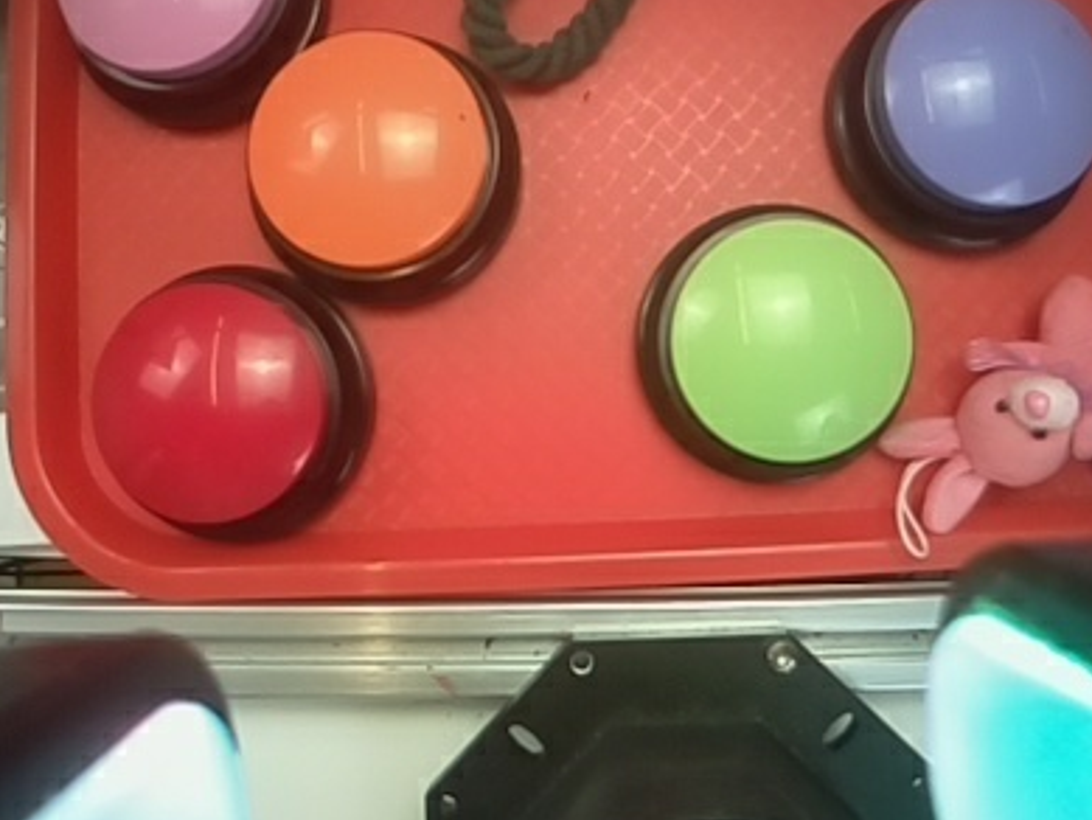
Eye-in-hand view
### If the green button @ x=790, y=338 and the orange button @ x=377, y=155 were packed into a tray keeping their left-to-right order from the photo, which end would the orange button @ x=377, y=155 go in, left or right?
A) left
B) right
A)

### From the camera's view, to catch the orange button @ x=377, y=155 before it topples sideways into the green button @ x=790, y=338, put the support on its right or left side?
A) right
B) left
A)

